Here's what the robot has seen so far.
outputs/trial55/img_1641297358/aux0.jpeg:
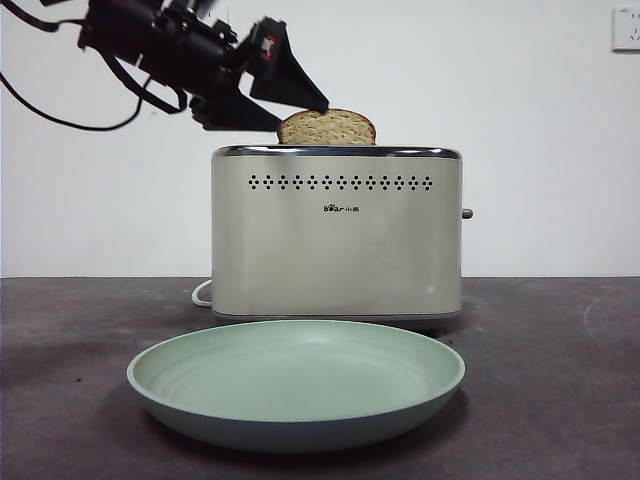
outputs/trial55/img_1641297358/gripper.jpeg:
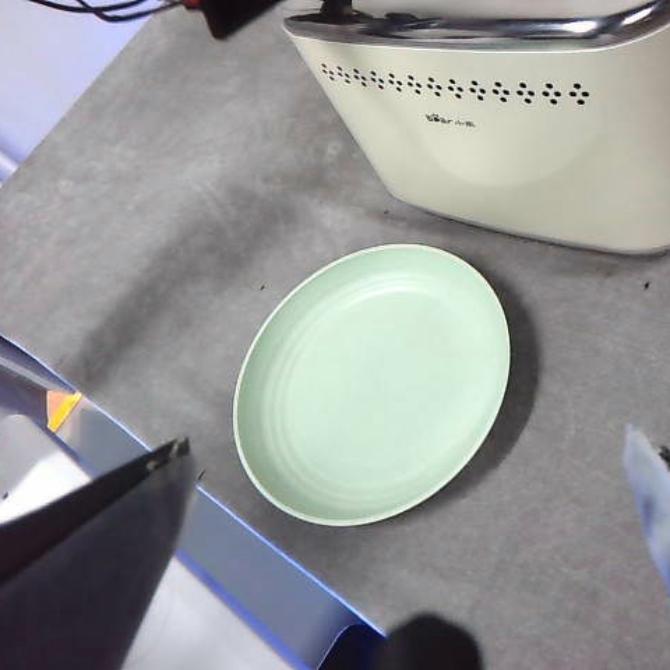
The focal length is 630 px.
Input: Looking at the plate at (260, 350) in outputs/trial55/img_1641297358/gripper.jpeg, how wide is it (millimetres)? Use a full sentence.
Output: The width across the plate at (260, 350) in outputs/trial55/img_1641297358/gripper.jpeg works out to 196 millimeters.
